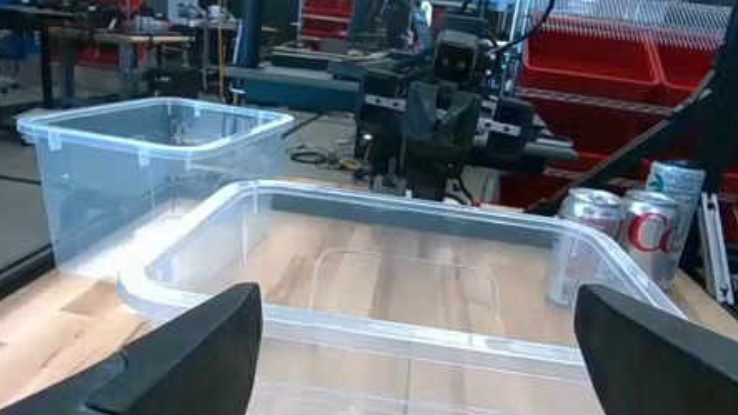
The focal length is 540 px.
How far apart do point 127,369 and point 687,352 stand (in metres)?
0.076

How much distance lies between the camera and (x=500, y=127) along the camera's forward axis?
592mm

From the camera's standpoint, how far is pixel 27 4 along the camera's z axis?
373.3 centimetres

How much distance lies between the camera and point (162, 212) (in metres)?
0.475

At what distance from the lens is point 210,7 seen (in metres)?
4.202

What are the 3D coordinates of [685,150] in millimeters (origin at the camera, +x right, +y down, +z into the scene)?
(424, -76, 715)

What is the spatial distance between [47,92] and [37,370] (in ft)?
14.098

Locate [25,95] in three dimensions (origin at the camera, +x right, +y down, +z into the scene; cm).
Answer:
(-281.9, -91.8, 442.2)

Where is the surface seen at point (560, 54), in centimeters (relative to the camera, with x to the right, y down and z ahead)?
(91.0, -72.8, 255.1)

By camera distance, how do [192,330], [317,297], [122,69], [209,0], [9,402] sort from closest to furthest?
[192,330] < [9,402] < [317,297] < [122,69] < [209,0]

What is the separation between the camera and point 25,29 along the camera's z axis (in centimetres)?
370.5

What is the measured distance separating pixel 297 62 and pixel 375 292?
0.917 m

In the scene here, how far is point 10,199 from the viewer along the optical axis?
3.279m

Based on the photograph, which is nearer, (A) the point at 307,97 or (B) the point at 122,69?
(A) the point at 307,97

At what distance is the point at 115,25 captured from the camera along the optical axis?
3.901 metres

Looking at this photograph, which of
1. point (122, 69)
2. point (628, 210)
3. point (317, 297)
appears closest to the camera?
point (317, 297)

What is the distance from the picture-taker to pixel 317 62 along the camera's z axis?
1324 millimetres

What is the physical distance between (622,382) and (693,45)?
109.26 inches

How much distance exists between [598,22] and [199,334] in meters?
2.754

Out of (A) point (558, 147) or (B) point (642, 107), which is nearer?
(A) point (558, 147)

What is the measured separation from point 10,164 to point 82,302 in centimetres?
397.5

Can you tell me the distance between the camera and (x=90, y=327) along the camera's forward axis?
17.56 inches

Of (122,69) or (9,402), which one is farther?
(122,69)
